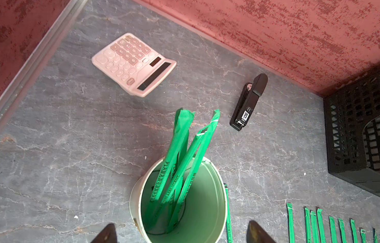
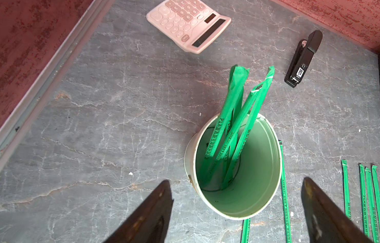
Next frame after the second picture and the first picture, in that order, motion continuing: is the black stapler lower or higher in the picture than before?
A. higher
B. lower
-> B
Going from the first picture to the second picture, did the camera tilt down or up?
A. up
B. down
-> B
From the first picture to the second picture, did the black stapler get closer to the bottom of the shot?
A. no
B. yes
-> A
